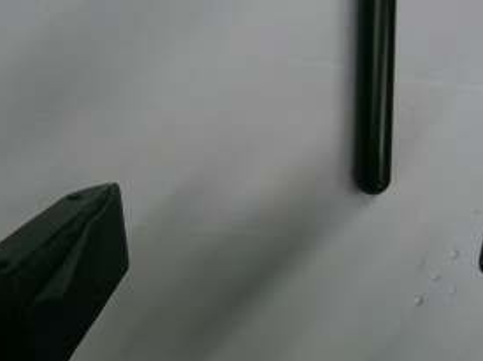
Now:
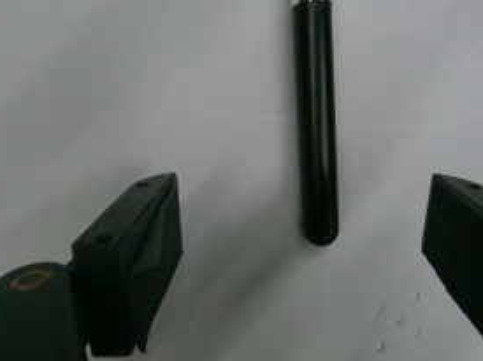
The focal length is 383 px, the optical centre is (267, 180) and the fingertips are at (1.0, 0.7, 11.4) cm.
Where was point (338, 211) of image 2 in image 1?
[390, 164]
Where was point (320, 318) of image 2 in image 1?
[364, 266]
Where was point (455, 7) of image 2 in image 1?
out of view
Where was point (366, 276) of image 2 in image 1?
[410, 229]
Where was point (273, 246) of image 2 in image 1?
[321, 193]
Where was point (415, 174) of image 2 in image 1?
[464, 134]
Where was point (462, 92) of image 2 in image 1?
out of view
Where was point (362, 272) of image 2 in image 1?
[407, 225]
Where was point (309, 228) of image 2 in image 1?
[361, 178]
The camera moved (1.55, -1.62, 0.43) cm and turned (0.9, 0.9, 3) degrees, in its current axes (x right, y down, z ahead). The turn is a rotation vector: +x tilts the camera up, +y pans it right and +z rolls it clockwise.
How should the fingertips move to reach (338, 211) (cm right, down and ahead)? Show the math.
Same point in image 1: (390, 164)
Lens distortion: small
Corrected for the turn = (390, 164) rotated by (-0.9, -0.9, -3) degrees = (382, 164)
Shift in y = 164 − 211 = -47 px
Pixels from centre = 164 − 180 = -16 px
Depth = (focal length × move down − pixels from centre × move ahead) ÷ shift = (383 × (-1.62) − (-16) × 0.43) ÷ (-47) = (-620.46 − (-6.88)) ÷ (-47) = -613.58 ÷ (-47) = 13.1 cm
Right of the camera = (x − centre x) × depth ÷ focal length = (338 − 267) × 13.1 ÷ 383 = 2.4 cm
Down from the camera = (y − centre y) × depth ÷ focal length = (211 − 180) × 13.1 ÷ 383 = 1.1 cm
Offset = (right, down, depth) − fingertips = (2.4, 1.1, 13.1) − (1.0, 0.7, 11.4) = (1.4, 0.4, 1.7) cm
Between the fingers? maybe
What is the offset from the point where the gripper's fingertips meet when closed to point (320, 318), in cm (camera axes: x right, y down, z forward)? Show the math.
Same point in image 1: (364, 266)
Lens distortion: small
Corrected for the turn = (364, 266) rotated by (-0.9, -0.9, -3) degrees = (362, 267)
Shift in y = 267 − 318 = -51 px
Pixels from centre = 267 − 180 = 87 px
Depth = (focal length × move down − pixels from centre × move ahead) ÷ shift = (383 × (-1.62) − 87 × 0.43) ÷ (-51) = (-620.46 − 37.41) ÷ (-51) = -657.87 ÷ (-51) = 12.9 cm
Right of the camera = (x − centre x) × depth ÷ focal length = (320 − 267) × 12.9 ÷ 383 = 1.8 cm
Down from the camera = (y − centre y) × depth ÷ focal length = (318 − 180) × 12.9 ÷ 383 = 4.6 cm
Offset = (right, down, depth) − fingertips = (1.8, 4.6, 12.9) − (1.0, 0.7, 11.4) = (0.8, 3.9, 1.5) cm
Between the fingers? no
